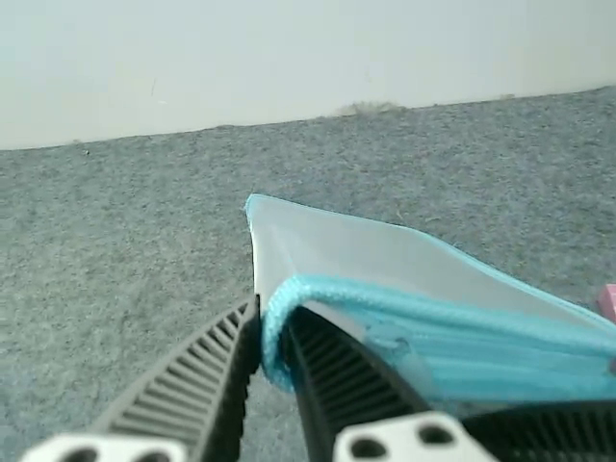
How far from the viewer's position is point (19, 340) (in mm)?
290

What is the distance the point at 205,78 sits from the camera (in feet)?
1.475

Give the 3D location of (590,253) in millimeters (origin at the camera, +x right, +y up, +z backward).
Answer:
(199, -15, -305)

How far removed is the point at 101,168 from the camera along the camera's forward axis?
0.438 m

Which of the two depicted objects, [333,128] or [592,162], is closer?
[592,162]

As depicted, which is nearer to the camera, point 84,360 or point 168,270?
point 84,360

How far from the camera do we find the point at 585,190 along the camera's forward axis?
356 mm

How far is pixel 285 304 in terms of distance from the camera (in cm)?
11.6

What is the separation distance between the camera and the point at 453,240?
0.324 m

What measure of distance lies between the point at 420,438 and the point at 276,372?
5.1cm

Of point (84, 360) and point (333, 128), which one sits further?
point (333, 128)

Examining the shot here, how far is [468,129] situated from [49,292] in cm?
40.0

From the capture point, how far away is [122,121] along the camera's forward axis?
471 mm

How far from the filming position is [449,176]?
1.261 ft

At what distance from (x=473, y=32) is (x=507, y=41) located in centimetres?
4.0

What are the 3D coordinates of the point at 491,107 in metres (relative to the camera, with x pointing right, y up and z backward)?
(0.200, 0.134, -0.470)

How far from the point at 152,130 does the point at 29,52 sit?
0.429 ft
